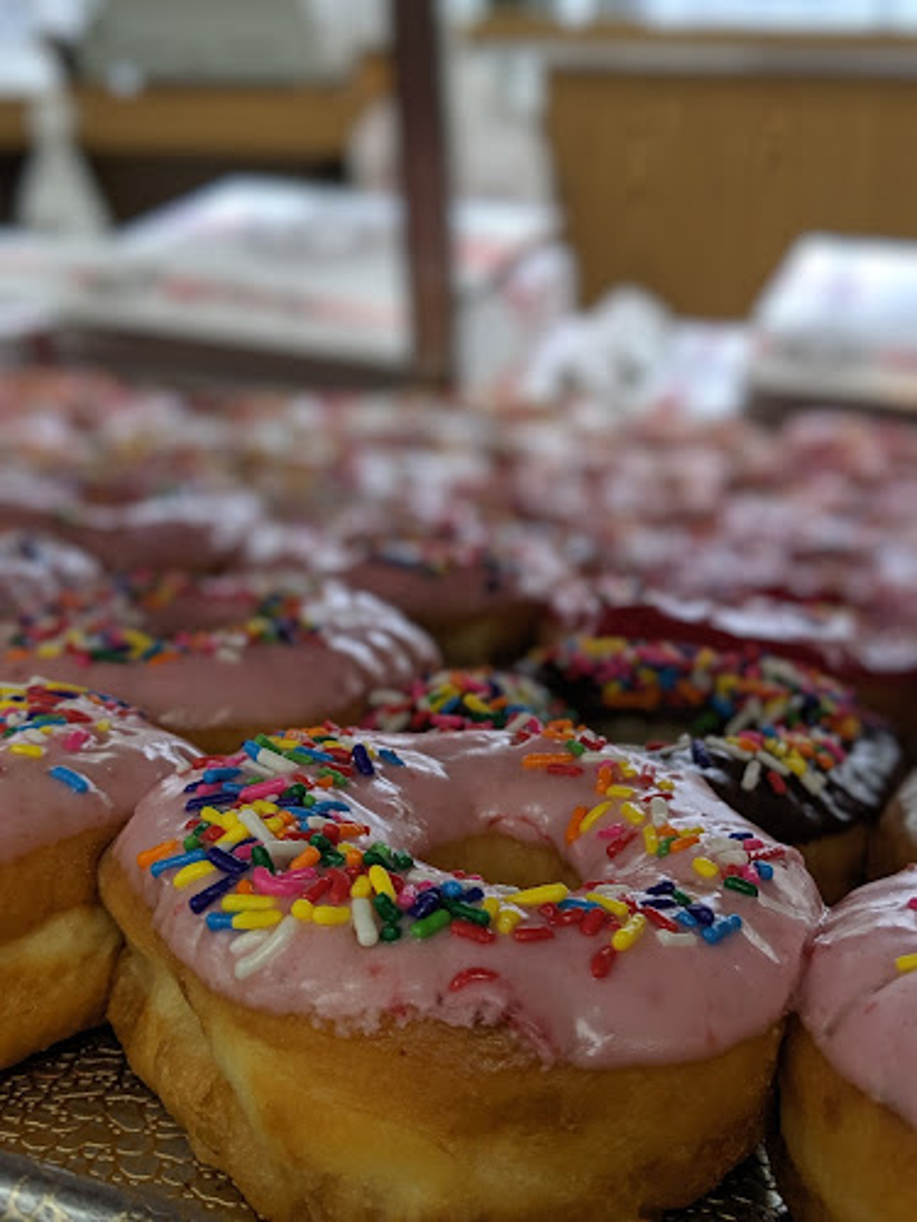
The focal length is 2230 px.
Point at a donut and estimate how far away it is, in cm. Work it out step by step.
Position in the image: (744, 734)
Edges: (563, 641), (881, 807)
Apparent size = sqrt((881 - 563)^2 + (807 - 641)^2) = 359 px
Physical size ≈ 6.8 cm
Distance from the camera = focal length * physical size / apparent size = 2230 * 6.8 / 359 = 42.2 cm
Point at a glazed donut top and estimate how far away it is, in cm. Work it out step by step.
Position in the image: (468, 944)
Edges: (116, 846), (805, 934)
Apparent size = sqrt((805 - 116)^2 + (934 - 846)^2) = 695 px
Physical size ≈ 10.6 cm
Distance from the camera = focal length * physical size / apparent size = 2230 * 10.6 / 695 = 34.0 cm
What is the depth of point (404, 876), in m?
0.344
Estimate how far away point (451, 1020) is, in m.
0.323
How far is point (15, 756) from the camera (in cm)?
37.1
